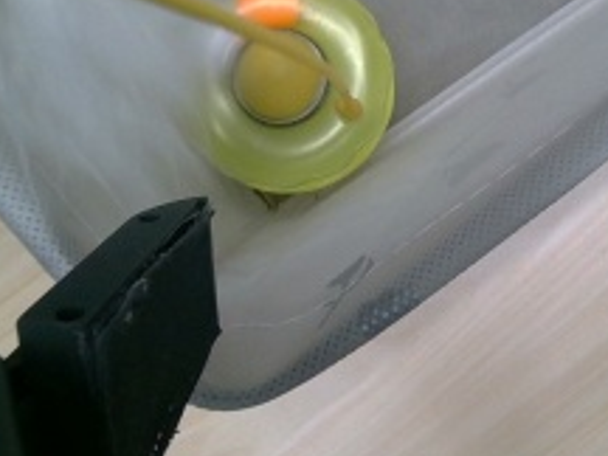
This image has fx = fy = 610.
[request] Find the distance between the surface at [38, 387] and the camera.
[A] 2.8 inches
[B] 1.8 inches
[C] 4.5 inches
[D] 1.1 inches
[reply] A
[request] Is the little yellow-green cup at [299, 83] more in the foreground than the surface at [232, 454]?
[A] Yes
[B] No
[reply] A
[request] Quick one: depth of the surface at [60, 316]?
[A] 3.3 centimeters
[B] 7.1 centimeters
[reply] B
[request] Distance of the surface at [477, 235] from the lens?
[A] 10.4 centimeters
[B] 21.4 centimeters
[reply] A
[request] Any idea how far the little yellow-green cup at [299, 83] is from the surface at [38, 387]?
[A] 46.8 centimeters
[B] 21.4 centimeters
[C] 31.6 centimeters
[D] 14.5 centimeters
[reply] B
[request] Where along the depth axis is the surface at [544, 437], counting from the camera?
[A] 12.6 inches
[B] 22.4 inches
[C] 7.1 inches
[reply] A
